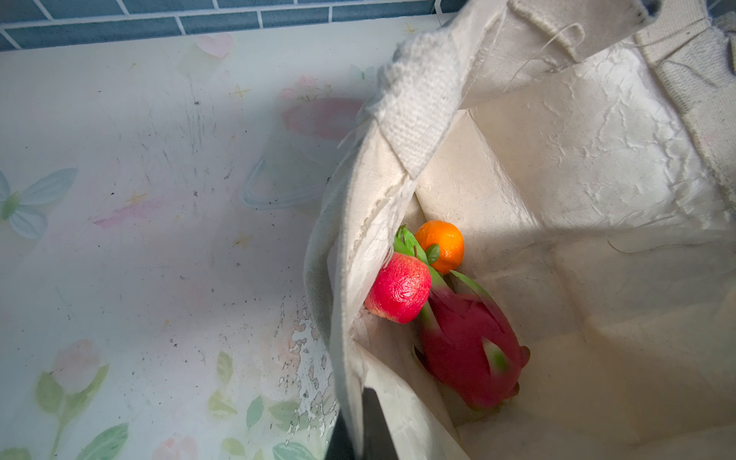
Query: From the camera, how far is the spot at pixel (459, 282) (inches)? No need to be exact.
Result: 10 inches.
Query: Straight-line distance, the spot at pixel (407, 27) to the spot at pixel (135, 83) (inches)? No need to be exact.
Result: 18 inches.
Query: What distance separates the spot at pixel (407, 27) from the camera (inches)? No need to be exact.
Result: 19 inches.
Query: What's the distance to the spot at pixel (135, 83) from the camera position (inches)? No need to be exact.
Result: 14 inches.
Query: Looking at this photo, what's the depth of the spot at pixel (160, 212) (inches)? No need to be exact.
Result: 12 inches.
